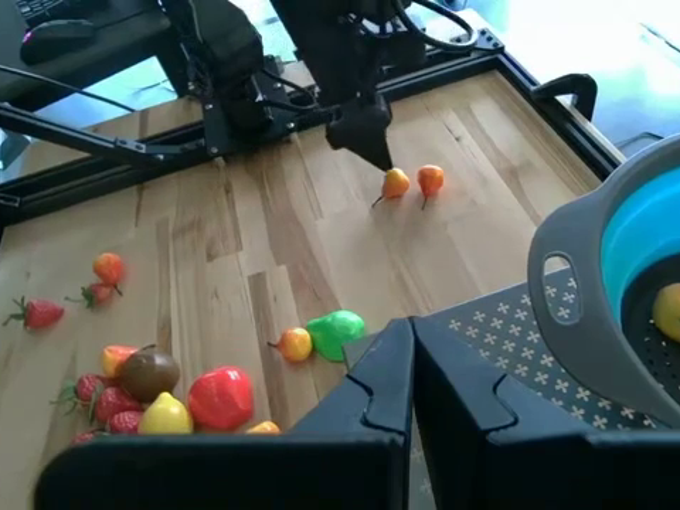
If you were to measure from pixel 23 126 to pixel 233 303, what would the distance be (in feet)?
1.079

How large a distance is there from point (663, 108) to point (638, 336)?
1.965 metres

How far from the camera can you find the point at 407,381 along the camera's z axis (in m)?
0.071

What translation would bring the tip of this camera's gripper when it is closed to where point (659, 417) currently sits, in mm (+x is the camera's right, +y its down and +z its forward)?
(94, 39, 44)

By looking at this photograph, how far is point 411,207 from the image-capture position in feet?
1.718

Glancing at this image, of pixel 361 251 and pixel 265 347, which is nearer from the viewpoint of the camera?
pixel 265 347

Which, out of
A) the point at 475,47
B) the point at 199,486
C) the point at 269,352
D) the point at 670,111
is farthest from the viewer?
the point at 670,111

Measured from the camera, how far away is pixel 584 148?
50.7cm

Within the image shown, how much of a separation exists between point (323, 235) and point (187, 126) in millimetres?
305

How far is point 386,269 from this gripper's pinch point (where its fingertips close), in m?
0.373

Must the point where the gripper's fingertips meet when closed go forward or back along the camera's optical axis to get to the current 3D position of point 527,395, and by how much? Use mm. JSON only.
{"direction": "back", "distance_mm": 43}

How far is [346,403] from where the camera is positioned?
65 mm

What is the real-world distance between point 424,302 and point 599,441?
41.9 centimetres

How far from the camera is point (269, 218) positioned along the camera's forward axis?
55.9 centimetres

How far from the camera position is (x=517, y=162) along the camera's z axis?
1.744 ft

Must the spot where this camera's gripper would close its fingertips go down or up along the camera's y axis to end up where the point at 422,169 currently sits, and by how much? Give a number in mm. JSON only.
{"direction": "up", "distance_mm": 116}

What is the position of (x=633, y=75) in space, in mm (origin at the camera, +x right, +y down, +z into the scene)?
(1268, -773, 1873)

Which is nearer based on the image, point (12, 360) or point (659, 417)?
point (659, 417)

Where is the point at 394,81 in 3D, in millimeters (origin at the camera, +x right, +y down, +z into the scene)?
(80, -251, 659)

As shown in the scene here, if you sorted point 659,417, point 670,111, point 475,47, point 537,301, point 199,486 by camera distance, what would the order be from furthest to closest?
point 670,111, point 475,47, point 537,301, point 659,417, point 199,486

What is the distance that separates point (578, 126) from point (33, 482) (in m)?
0.664

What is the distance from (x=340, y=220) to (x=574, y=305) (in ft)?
1.194

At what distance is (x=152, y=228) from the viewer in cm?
59.0

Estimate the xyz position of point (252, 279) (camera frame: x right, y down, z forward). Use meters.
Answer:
(-0.094, 0.027, 0.509)

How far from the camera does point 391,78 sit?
2.191 ft

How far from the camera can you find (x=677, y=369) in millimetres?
227
